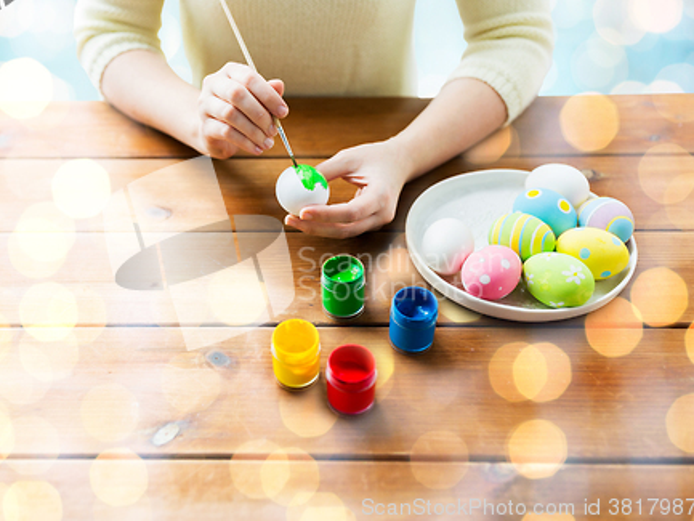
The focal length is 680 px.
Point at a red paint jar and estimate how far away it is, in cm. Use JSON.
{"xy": [351, 379], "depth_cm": 47.1}
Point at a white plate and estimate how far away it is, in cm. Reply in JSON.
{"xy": [480, 218], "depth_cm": 59.3}
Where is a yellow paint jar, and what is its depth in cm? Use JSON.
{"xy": [295, 353], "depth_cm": 46.5}
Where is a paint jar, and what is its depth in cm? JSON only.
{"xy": [412, 319], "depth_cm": 48.0}
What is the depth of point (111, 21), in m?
0.711
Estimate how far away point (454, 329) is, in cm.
51.7
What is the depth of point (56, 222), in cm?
61.6
